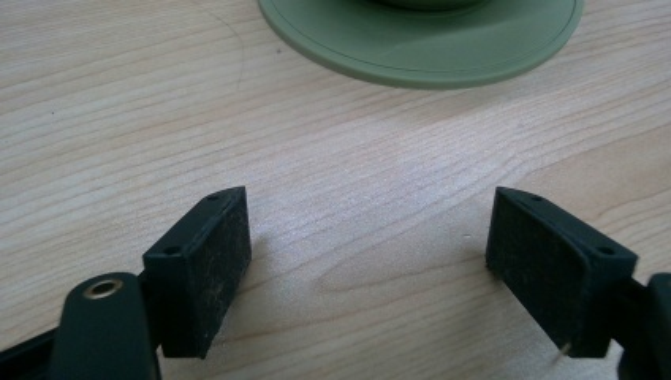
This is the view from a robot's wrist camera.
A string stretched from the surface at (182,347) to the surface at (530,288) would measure 7 centimeters.
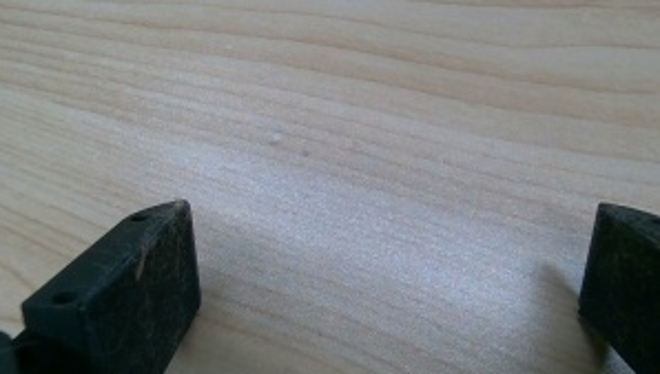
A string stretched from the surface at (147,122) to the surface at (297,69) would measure 4 centimeters.
